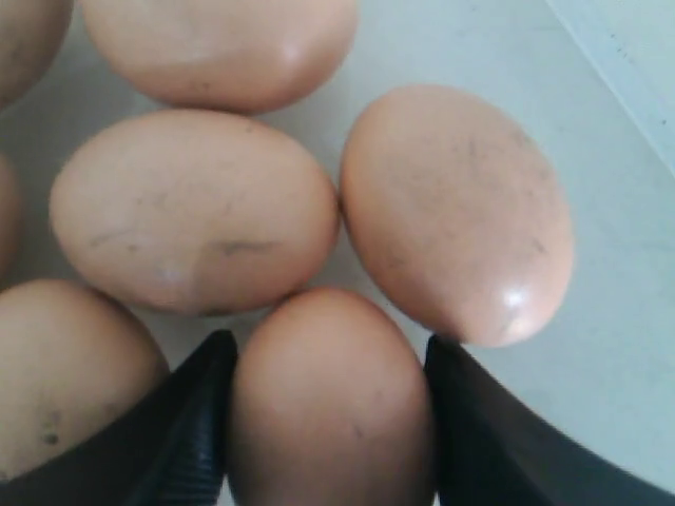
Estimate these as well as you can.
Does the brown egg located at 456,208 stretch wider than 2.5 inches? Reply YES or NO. NO
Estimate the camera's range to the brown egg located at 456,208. 9.5 centimetres
